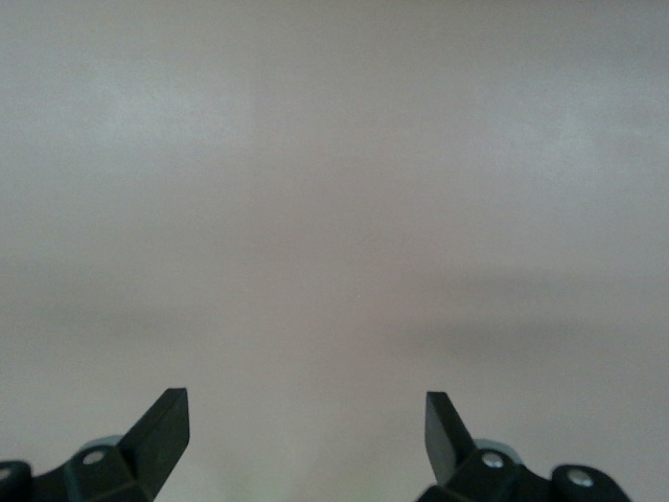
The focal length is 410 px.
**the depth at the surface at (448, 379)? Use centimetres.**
59.3

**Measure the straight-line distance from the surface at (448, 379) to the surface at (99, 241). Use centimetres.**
53.4

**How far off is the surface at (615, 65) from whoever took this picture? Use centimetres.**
51.0

